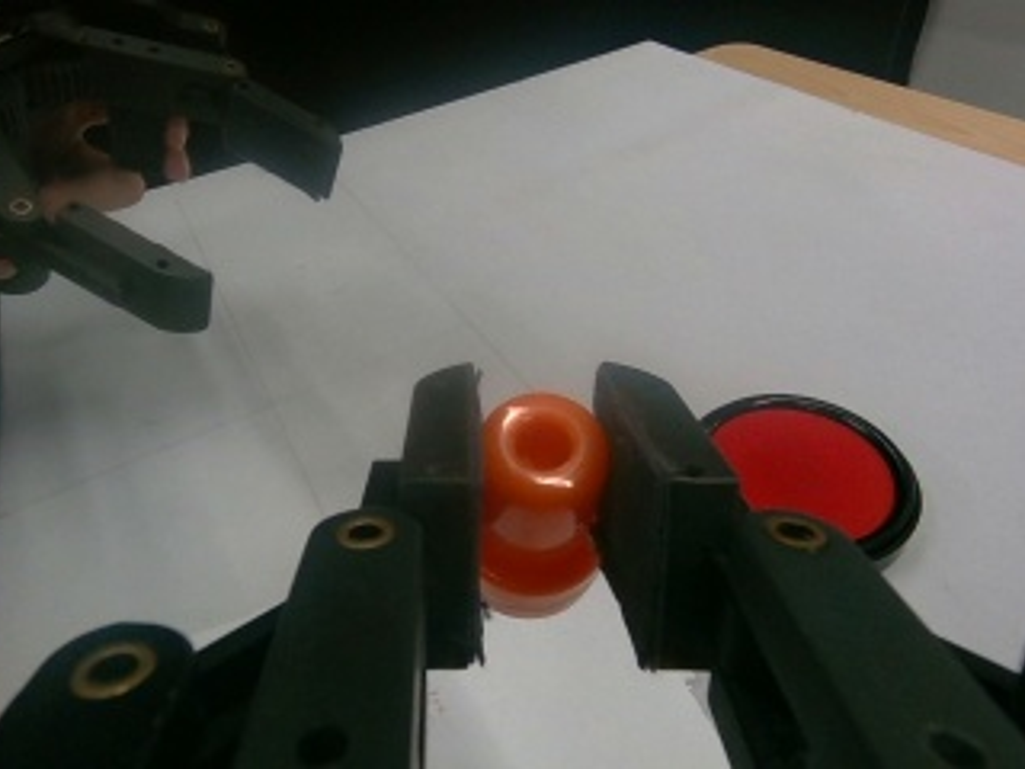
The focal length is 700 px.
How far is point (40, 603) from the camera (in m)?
0.226
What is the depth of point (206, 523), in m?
0.244
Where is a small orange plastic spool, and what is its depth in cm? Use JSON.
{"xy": [546, 446], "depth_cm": 9.0}
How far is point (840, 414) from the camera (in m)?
0.229
